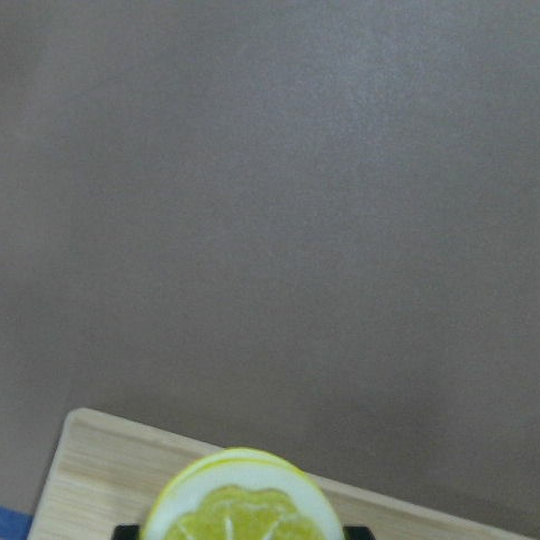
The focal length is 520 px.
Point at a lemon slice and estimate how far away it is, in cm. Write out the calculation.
Location: (239, 494)
Edge pixels: (161, 493), (322, 493)
Apparent span = 322 − 161 = 161 px
True span ≈ 4.1 cm
Depth = focal length × true span / apparent span = 520 × 4.1 / 161 = 13.2 cm
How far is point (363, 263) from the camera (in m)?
0.209
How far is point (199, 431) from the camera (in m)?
0.194
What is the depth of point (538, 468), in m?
0.194
